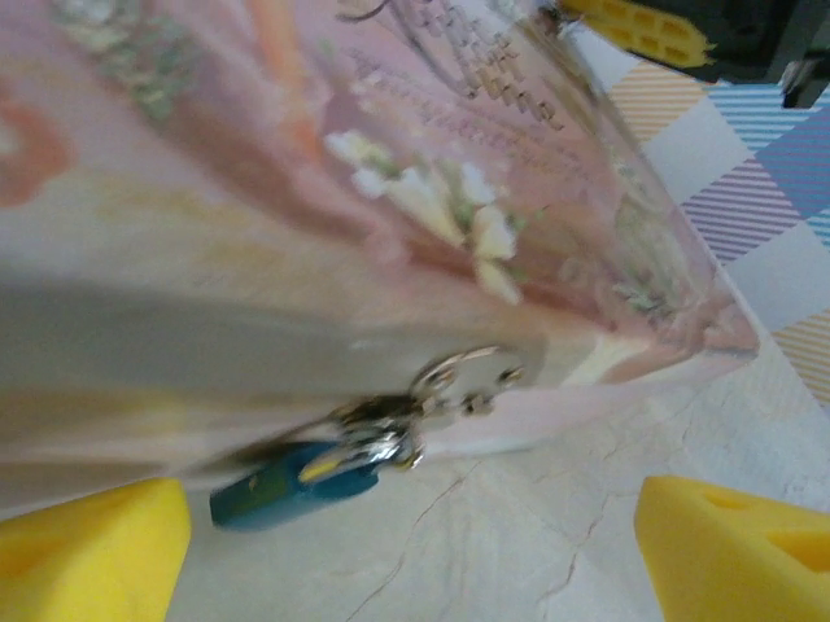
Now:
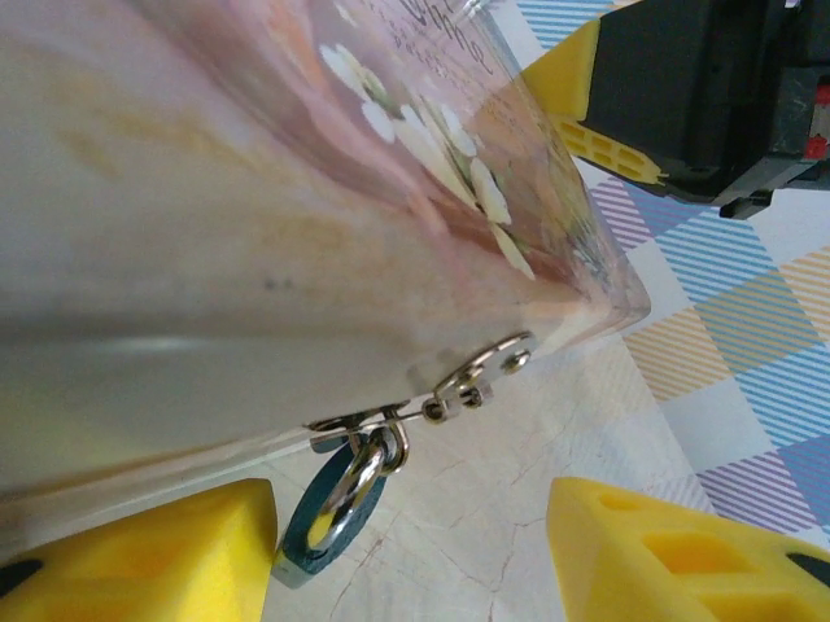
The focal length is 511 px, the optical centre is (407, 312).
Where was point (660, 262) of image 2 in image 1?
[815, 246]
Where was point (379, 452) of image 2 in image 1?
moved
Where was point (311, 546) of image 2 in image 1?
moved
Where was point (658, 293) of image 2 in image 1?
[814, 281]
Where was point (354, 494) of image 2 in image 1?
moved
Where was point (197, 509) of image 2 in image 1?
on the gripper
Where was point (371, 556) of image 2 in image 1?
[452, 490]
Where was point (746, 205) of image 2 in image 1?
moved
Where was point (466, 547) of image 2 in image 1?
[549, 501]
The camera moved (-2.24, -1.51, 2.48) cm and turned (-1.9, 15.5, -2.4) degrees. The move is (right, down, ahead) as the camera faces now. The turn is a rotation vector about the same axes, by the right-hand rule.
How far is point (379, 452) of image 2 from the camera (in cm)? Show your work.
Match in image 1: it moved, so can't triangulate
Depth: about 8.6 cm
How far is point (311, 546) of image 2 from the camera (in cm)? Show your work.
Match in image 1: it moved, so can't triangulate
Depth: about 9.0 cm
